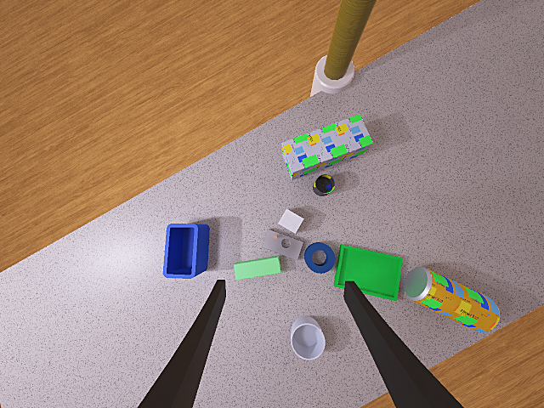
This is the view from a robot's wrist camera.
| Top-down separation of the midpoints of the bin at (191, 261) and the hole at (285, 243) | 20.6 centimeters |
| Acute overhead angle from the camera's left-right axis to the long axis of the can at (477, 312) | 26° |
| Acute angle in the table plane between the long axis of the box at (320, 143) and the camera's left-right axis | 19° |
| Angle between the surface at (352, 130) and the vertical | 90° |
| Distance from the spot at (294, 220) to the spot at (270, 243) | 7.3 centimeters |
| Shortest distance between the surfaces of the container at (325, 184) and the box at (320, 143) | 1.8 centimeters |
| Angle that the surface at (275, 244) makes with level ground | 0° |
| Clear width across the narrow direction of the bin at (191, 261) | 5.0 centimeters |
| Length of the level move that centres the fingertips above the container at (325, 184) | 15.2 centimeters |
